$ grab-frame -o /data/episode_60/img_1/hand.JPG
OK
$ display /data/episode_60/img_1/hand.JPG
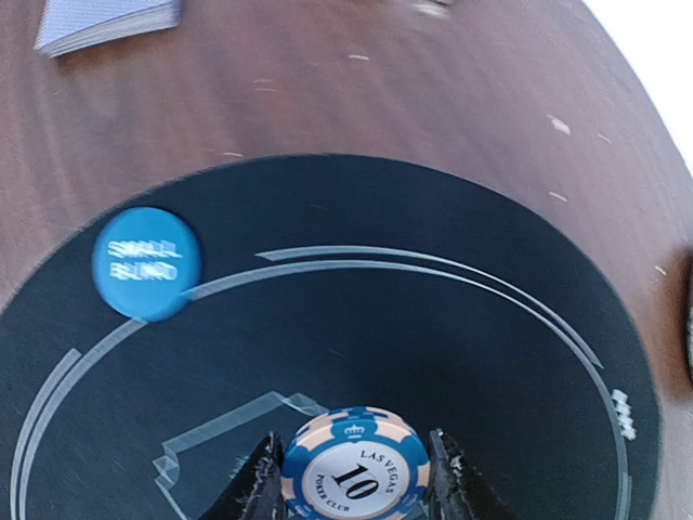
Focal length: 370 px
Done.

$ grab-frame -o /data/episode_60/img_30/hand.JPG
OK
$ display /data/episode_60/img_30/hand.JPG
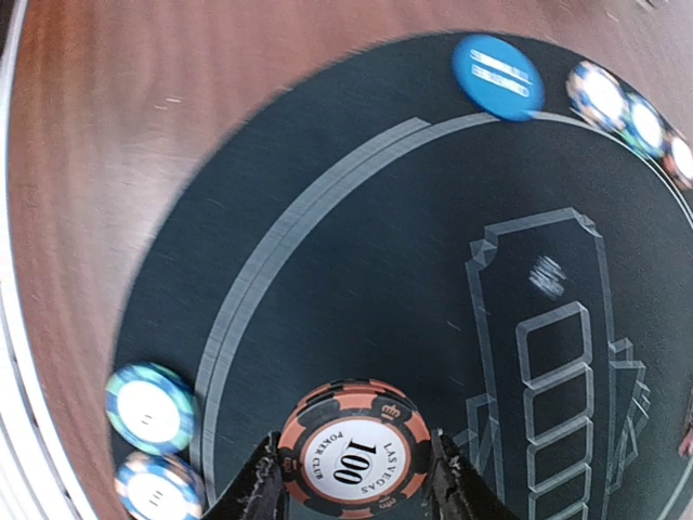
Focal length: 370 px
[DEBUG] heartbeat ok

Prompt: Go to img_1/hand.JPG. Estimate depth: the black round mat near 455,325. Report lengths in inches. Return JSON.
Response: {"estimate_in": 6.6}

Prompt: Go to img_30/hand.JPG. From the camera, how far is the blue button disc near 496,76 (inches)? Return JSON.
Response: {"estimate_in": 6.4}

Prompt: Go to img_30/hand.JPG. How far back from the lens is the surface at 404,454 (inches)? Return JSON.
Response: {"estimate_in": 3.3}

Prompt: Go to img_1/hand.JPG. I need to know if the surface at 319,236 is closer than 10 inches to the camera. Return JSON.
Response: {"estimate": true}

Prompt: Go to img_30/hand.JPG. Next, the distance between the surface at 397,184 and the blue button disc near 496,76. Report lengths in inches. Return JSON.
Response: {"estimate_in": 3.2}

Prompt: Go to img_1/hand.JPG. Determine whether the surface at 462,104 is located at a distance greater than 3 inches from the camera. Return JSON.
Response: {"estimate": true}

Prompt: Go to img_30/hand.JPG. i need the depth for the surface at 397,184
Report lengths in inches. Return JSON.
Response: {"estimate_in": 6.2}

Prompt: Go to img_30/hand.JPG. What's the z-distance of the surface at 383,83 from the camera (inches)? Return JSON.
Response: {"estimate_in": 6.2}

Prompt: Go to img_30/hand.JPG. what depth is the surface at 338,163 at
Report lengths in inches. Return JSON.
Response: {"estimate_in": 6.1}

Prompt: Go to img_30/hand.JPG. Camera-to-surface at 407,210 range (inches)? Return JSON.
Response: {"estimate_in": 6.2}

